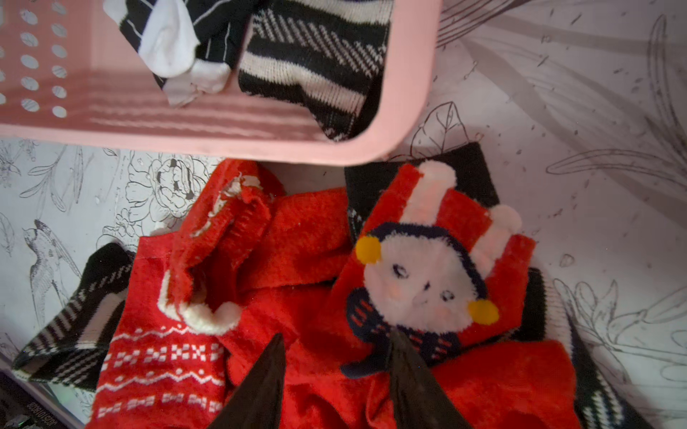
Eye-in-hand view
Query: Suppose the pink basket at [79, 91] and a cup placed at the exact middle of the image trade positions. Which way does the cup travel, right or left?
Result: left
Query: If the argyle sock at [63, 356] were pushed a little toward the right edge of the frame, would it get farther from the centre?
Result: no
